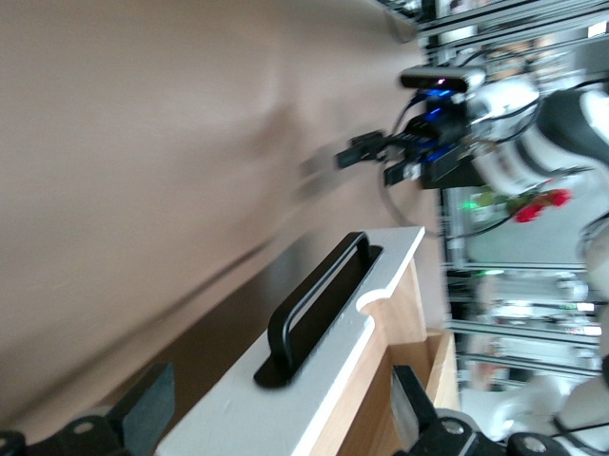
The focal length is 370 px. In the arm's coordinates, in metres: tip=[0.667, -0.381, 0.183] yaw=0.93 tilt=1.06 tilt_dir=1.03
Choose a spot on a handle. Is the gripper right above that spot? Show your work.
Handle: at (314, 310)
Where the gripper would land: (57, 323)
Gap right in the image ≈ 0.116 m
Gap up in the image ≈ 0.002 m
Image right, in the arm's axes = (cos(yaw), sin(yaw)) = (cos(0.93), sin(0.93)) = (0.598, 0.802)
Image up, in the arm's axes = (-sin(yaw), cos(yaw)) = (-0.802, 0.598)
Move = gap right * image right + gap up * image up = 0.116 * (0.598, 0.802) + 0.002 * (-0.802, 0.598) = (0.068, 0.094) m
Goal = tip + move = (0.667, -0.381) + (0.068, 0.094) = (0.735, -0.287) m
Length of the move = sqrt(0.068^2 + 0.094^2) = 0.116 m
Lined up (within 0.02 m)? 0.116 >= 0.02, so no
